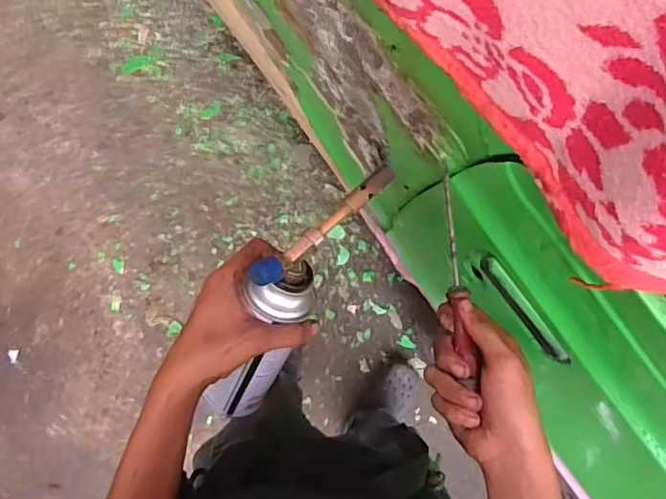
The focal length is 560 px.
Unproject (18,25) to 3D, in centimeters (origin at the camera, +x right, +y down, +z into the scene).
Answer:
(-79.0, -56.4, 141.9)

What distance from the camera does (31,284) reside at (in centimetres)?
139.1

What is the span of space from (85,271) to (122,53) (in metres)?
0.554

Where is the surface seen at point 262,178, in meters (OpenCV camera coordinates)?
(-0.175, -0.178, 1.406)

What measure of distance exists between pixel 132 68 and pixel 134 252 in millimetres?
464

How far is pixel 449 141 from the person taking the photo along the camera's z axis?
497mm

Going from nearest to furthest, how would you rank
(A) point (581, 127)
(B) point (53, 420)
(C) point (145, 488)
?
(A) point (581, 127)
(C) point (145, 488)
(B) point (53, 420)

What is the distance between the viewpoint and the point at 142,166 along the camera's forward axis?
1.419m

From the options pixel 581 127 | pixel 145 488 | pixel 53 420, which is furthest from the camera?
pixel 53 420

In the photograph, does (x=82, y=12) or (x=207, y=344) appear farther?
(x=82, y=12)

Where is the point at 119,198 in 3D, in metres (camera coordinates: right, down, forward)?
(-0.533, -0.128, 1.408)

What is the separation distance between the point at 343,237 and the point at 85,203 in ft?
2.113

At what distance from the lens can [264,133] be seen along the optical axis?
1411 mm

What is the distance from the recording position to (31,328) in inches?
54.52

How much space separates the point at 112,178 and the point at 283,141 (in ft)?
1.434

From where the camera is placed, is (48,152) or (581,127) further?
(48,152)

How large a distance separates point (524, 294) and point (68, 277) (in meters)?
1.201

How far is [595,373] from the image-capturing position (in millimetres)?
518

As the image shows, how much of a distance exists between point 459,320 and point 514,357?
0.053 m

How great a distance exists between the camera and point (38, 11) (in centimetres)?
142.1

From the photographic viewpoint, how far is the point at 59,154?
1.389 m

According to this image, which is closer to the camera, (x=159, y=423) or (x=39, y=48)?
(x=159, y=423)

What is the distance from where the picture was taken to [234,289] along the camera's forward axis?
45.6 centimetres
